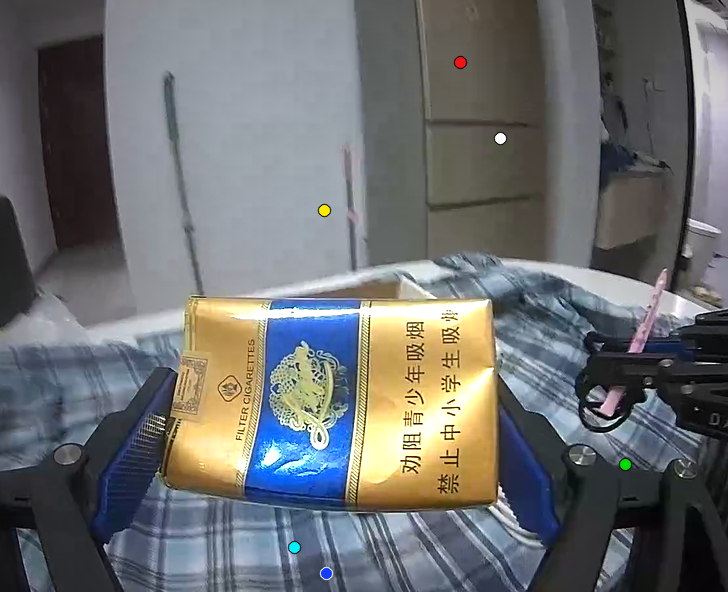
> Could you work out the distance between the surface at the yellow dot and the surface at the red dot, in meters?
0.768 meters
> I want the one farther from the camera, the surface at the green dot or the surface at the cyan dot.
the surface at the green dot
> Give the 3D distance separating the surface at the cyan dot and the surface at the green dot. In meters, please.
0.233 meters
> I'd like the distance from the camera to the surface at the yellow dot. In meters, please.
1.535 meters
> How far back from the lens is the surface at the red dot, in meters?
1.020 meters
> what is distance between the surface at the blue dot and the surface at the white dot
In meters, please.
1.269 meters
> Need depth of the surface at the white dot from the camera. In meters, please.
1.170 meters
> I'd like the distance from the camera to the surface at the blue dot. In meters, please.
0.179 meters
